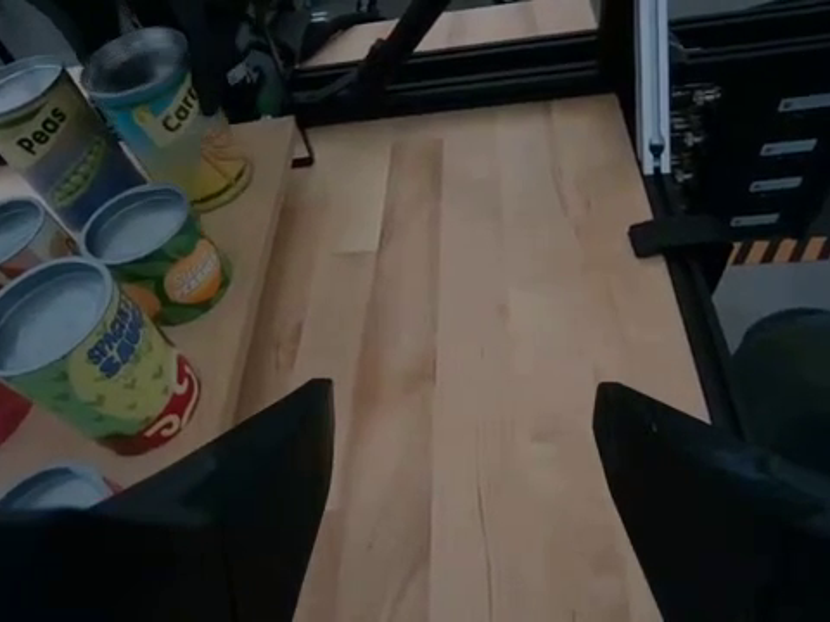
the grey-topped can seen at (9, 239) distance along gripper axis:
0.231 meters
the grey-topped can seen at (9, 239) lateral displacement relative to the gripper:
left 0.261 meters
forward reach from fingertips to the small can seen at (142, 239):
0.213 meters
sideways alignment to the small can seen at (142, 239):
left 0.171 meters
